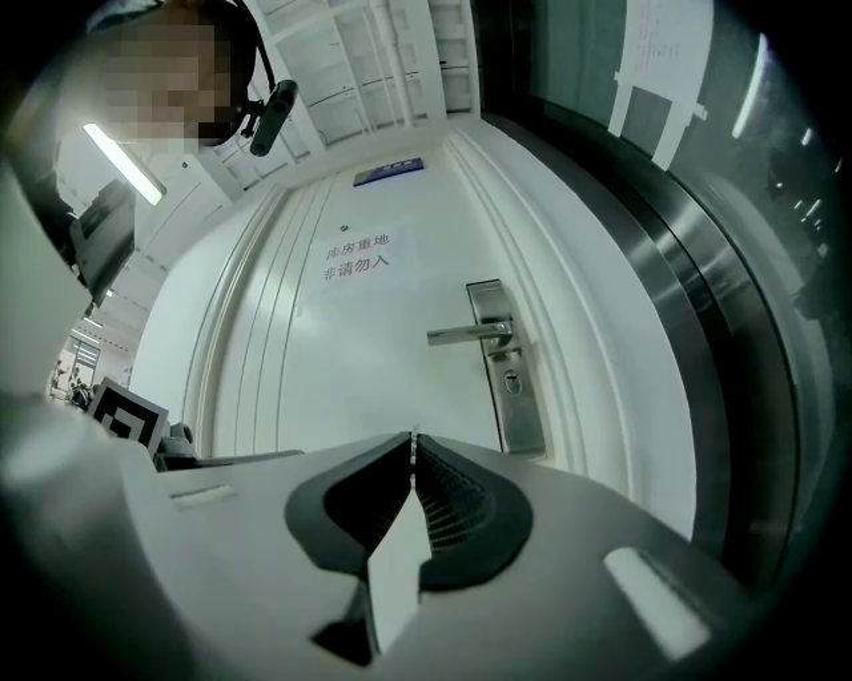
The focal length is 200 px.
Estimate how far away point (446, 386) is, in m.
0.335
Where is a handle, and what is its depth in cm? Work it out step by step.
Location: (470, 334)
Opposite edges: (427, 334), (512, 331)
Size in pixels = sqrt((512 - 427)^2 + (334 - 331)^2) = 85 px
Real size: about 12.9 cm
Distance = focal length * real size / size in pixels = 200 * 12.9 / 85 = 30.4 cm
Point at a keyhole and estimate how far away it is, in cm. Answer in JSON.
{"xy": [513, 387], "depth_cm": 30.5}
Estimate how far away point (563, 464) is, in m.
0.234
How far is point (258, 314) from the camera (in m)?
0.500
